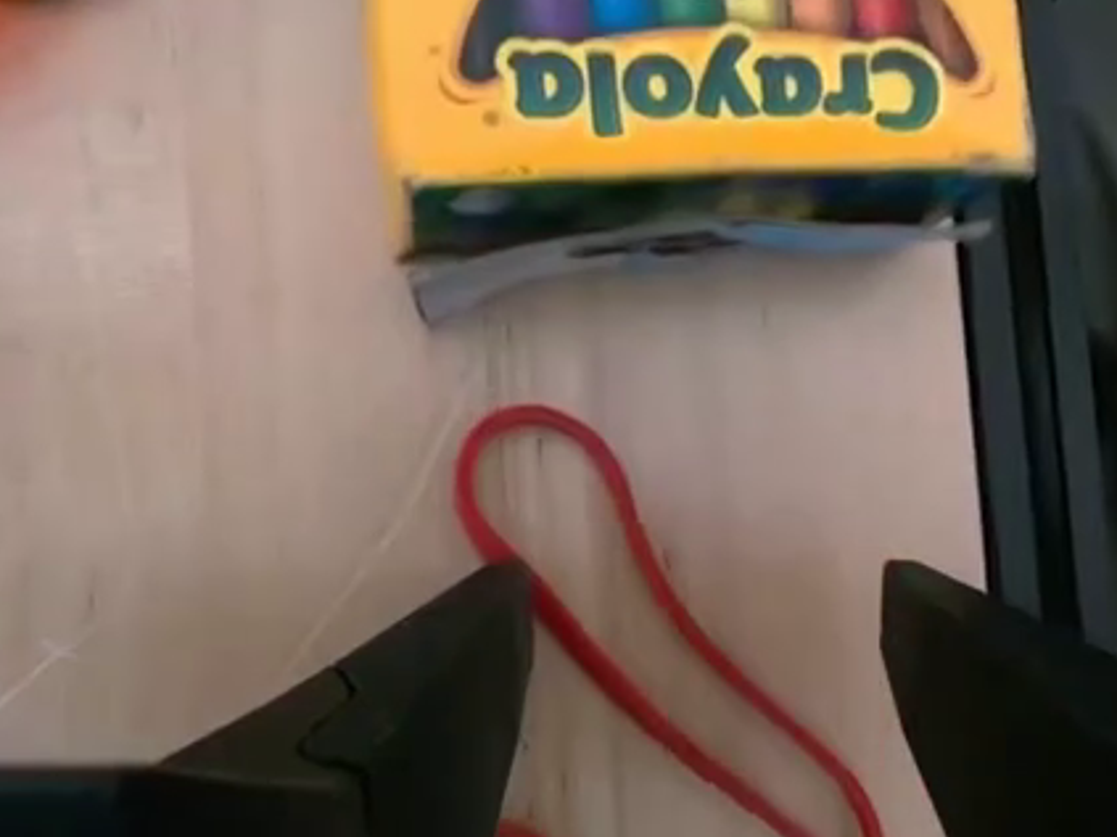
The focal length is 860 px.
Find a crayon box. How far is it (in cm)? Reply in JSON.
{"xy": [640, 117], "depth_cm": 8.4}
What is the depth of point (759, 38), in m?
0.087
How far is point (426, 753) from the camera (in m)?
0.070
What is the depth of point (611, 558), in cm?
10.7
